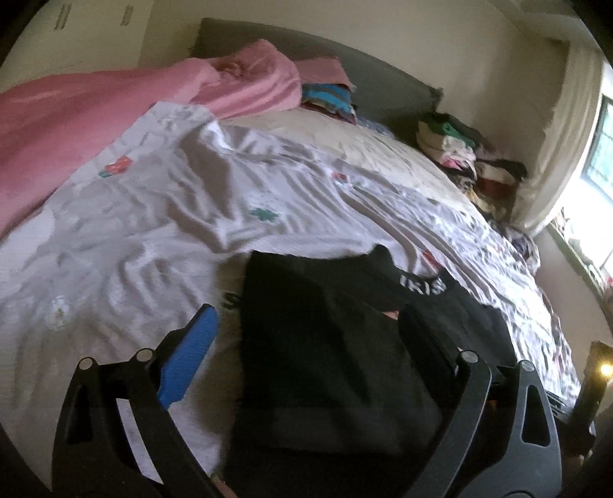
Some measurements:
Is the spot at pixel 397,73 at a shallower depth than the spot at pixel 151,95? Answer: no
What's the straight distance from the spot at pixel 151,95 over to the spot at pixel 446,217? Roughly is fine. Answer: 785 mm
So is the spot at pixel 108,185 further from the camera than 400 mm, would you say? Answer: no
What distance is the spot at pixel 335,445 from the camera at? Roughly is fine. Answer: 108 mm
